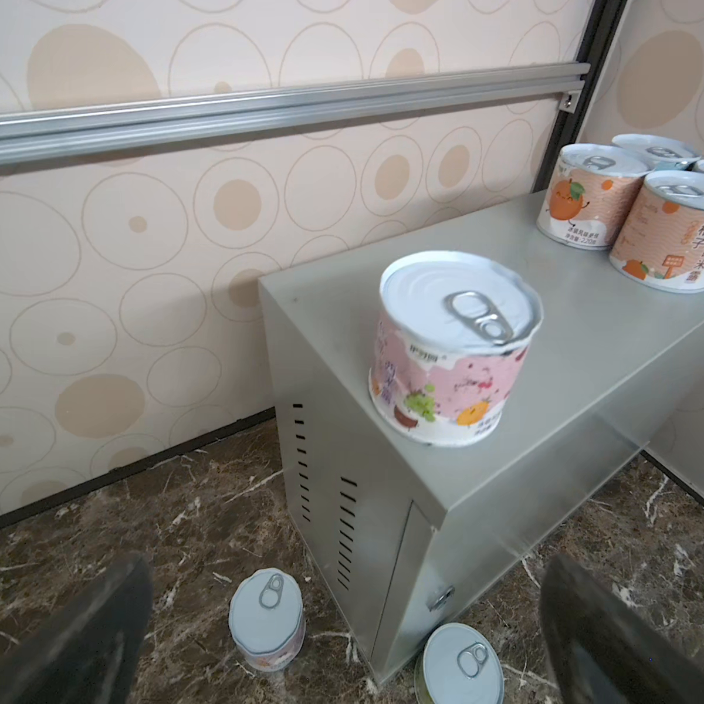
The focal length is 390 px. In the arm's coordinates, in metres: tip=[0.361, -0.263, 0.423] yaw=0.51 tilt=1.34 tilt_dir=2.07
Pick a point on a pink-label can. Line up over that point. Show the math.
Pink-label can: pixel (452, 348)
Spot straight below the gripper: below the image
Error right in the image ≈ 0.045 m
Error up in the image ≈ 0.083 m
Image right, in the arm's axes = (cos(yaw), sin(yaw)) = (cos(0.51), sin(0.51)) = (0.873, 0.488)
Image up, in the arm's axes = (-sin(yaw), cos(yaw)) = (-0.488, 0.873)
Move = error right × image right + error up × image up = 0.045 × (0.873, 0.488) + 0.083 × (-0.488, 0.873) = (-0.001, 0.094) m
Goal = tip + move = (0.361, -0.263) + (-0.001, 0.094) = (0.360, -0.169) m
Distance to move = √((-0.001)² + 0.094²) = 0.094 m
Lined up before the move (within 0.02 m)? 0.094 ≥ 0.02, so no
